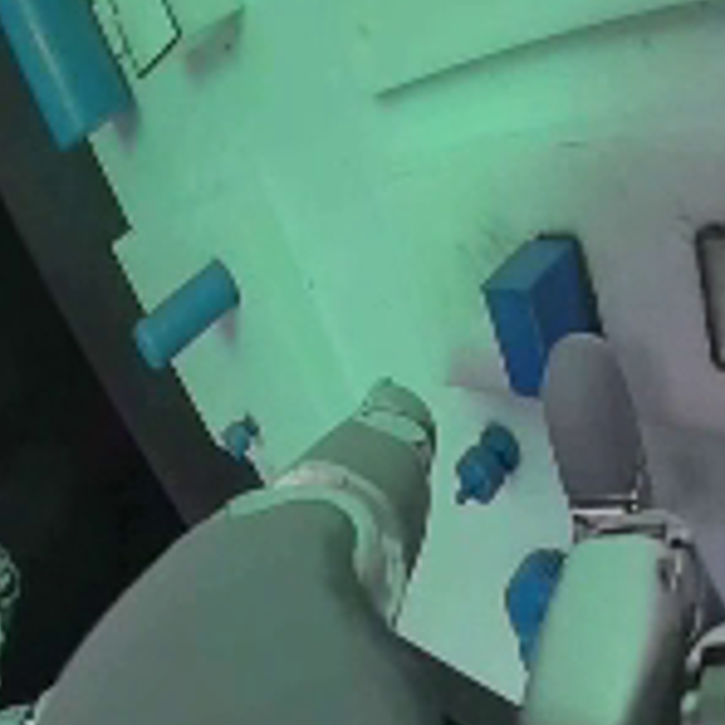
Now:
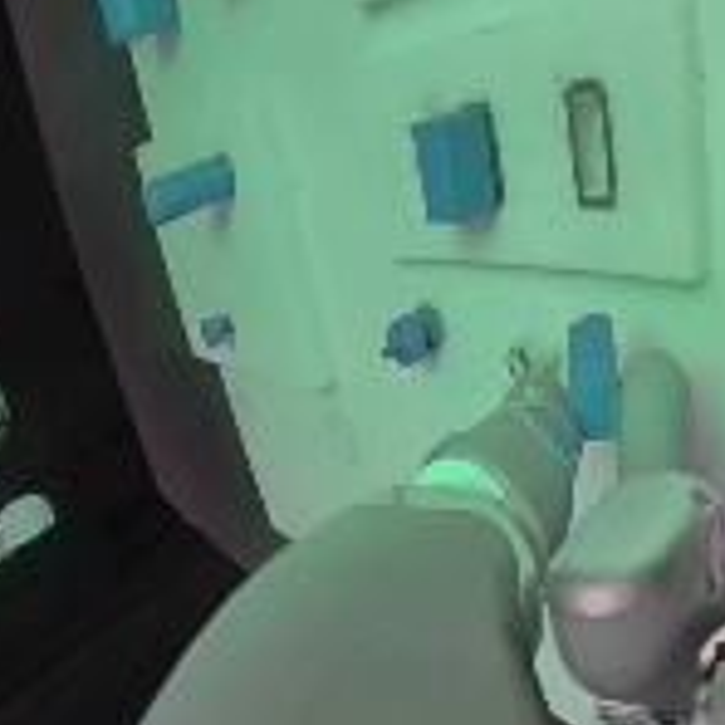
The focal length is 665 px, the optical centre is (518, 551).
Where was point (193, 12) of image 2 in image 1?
[152, 99]
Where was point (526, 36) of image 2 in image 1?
[631, 157]
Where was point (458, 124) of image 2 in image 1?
[547, 281]
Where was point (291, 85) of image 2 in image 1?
[289, 179]
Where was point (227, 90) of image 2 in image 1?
[209, 182]
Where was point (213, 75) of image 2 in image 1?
[188, 165]
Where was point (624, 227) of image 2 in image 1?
out of view
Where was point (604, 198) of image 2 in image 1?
out of view
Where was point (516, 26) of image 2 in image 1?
[616, 142]
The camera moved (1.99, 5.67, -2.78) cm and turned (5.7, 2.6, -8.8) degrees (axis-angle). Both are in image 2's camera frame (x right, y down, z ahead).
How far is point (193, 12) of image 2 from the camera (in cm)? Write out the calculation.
In image 1: (152, 99)
Lens distortion: too large to triangulate
Depth ≈ 23.8 cm
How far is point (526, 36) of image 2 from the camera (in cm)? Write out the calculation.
In image 1: (631, 157)
Lens distortion: too large to triangulate
Depth ≈ 13.8 cm
